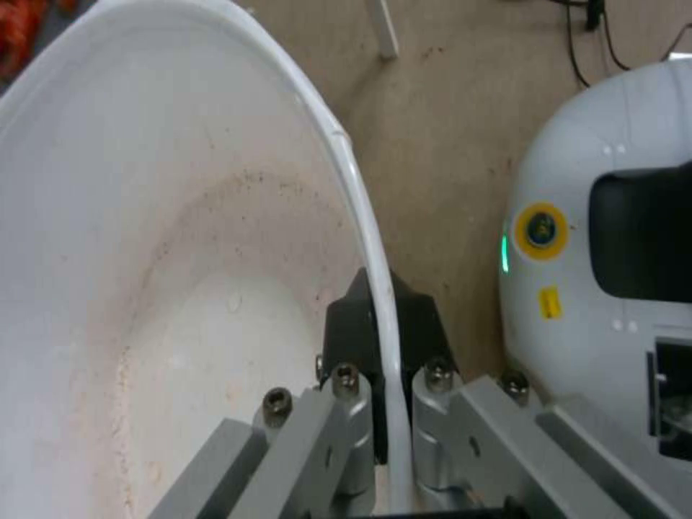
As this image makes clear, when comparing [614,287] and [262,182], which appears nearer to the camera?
[262,182]

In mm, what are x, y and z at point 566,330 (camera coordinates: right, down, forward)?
(368, 87, 585)

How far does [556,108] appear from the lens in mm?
936

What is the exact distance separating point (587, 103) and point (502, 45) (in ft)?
1.45

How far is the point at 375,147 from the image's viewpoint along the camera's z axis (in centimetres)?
111.3

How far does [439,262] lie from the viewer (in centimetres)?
94.8

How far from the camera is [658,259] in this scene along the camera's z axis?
0.56 meters

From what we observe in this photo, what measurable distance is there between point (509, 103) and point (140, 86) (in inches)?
40.24

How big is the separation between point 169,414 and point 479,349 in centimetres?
78.2

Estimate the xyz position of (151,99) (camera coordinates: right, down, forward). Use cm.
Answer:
(-10.6, -6.6, 19.0)

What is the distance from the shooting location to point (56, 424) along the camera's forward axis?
0.20 metres

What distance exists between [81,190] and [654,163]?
791 millimetres

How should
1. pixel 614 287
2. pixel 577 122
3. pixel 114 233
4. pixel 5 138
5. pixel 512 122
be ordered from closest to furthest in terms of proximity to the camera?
pixel 5 138 → pixel 114 233 → pixel 614 287 → pixel 577 122 → pixel 512 122

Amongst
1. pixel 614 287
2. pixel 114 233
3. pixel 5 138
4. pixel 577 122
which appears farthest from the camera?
pixel 577 122

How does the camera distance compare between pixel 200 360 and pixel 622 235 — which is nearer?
pixel 200 360

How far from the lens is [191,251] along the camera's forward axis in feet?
0.73

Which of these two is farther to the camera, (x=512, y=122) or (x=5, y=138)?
(x=512, y=122)

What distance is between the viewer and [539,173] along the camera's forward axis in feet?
2.18

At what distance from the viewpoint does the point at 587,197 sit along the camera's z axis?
2.014 ft

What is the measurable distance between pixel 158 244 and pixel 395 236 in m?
0.83

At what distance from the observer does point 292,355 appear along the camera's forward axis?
19.6 centimetres

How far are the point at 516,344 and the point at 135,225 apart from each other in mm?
653

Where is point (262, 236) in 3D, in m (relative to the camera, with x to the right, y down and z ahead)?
(-0.049, -0.011, 0.206)
